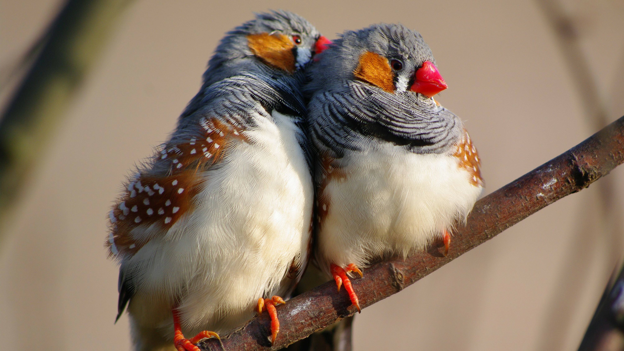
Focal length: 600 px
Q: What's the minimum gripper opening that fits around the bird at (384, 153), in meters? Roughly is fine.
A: 0.04
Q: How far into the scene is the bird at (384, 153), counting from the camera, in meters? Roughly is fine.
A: 0.15
